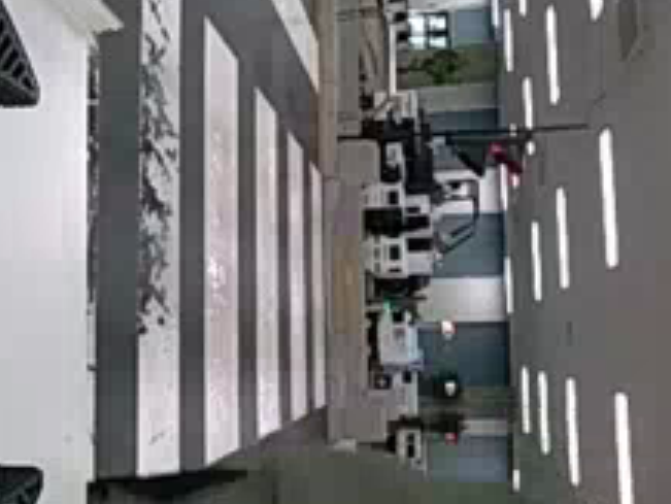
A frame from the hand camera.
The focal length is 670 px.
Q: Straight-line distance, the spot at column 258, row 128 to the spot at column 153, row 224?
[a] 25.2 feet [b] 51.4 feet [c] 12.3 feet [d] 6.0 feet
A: [d]
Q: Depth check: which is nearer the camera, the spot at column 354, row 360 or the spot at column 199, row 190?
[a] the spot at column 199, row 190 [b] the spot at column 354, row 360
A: [a]
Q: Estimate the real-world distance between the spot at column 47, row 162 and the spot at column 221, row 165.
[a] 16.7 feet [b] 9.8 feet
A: [b]
